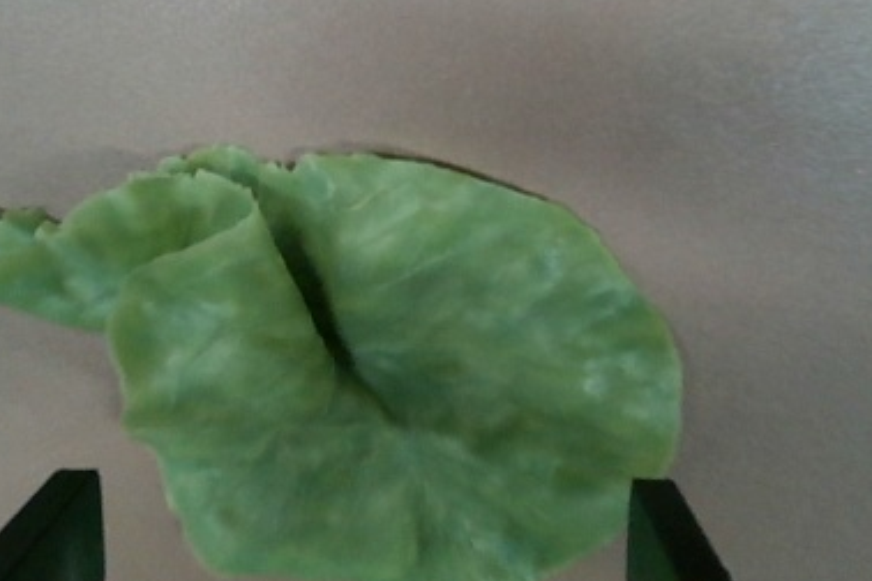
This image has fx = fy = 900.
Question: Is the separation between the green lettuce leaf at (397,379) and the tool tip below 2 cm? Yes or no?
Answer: no

